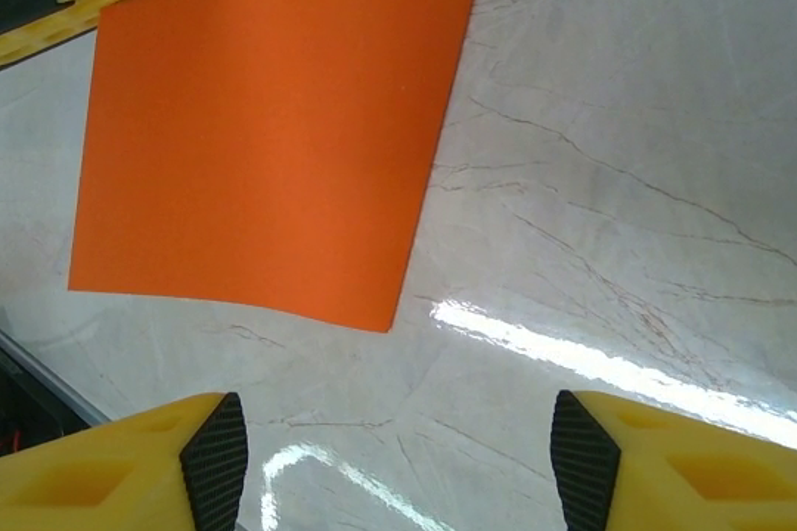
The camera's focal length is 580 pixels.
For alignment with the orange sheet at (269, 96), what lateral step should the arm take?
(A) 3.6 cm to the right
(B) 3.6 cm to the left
(B) 3.6 cm to the left
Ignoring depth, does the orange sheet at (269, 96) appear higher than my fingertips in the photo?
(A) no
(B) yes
(B) yes
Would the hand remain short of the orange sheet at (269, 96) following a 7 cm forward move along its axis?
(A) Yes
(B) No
(A) Yes
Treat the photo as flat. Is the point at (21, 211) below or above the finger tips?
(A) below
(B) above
(B) above
